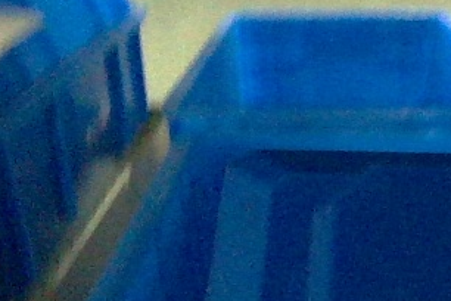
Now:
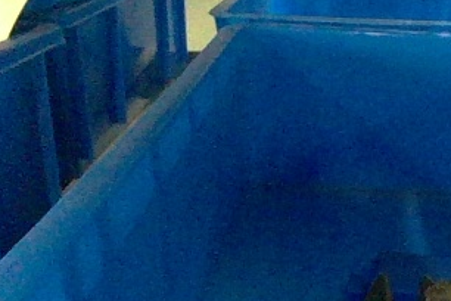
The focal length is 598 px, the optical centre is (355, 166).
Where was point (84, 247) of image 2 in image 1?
out of view
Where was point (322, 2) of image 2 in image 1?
[292, 47]
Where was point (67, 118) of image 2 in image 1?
out of view
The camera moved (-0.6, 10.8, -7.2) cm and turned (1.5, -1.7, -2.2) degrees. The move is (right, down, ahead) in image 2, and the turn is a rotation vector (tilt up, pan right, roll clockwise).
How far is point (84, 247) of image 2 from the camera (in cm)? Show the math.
Same point in image 1: out of view, so can't triangulate
Depth ≈ 21.0 cm
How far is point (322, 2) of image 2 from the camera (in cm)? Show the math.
Same point in image 1: (292, 47)
Lens distortion: small
Without the rotation = (292, 47) rotated by (-1.5, 1.7, 2.2) degrees = (314, 62)
Disparity in y = 62 - 2 = 60 px
Pixels from centre = 62 - 166 = -104 px
Depth = (focal length * move down - pixels from centre * move ahead) / disparity = (598 * 10.8 - (-104) * (-7.2)) / 60 = (6458.4 - 748.8) / 60 = 5709.6 / 60 = 95.2 cm
